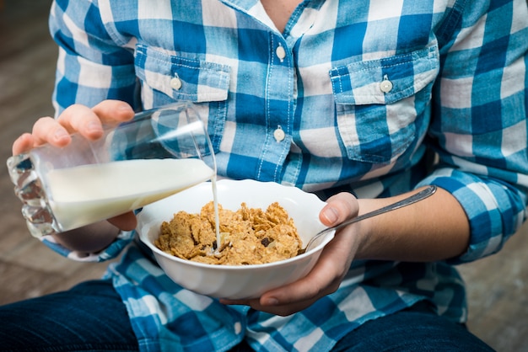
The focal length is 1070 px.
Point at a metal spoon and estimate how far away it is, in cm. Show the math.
Location: (374, 214)
Edge pixels: (303, 251), (434, 189)
Size in the image = sqrt((434 - 303)^2 + (251 - 189)^2) = 145 px
Physical size: about 13.1 cm
Distance = focal length * physical size / size in the image = 1070 * 13.1 / 145 = 96.7 cm
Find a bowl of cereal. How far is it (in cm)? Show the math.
Location: (241, 237)
Edge pixels: (140, 238), (332, 235)
Size in the image = sqrt((332 - 140)^2 + (238 - 235)^2) = 192 px
Physical size: about 16.7 cm
Distance = focal length * physical size / size in the image = 1070 * 16.7 / 192 = 93.1 cm
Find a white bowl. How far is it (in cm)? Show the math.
Location: (236, 274)
Edge pixels: (143, 242), (332, 233)
Size in the image = sqrt((332 - 143)^2 + (242 - 233)^2) = 189 px
Physical size: about 16.2 cm
Distance = focal length * physical size / size in the image = 1070 * 16.2 / 189 = 91.7 cm
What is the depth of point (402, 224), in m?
1.04
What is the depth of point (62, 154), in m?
0.86
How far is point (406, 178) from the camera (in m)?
1.13
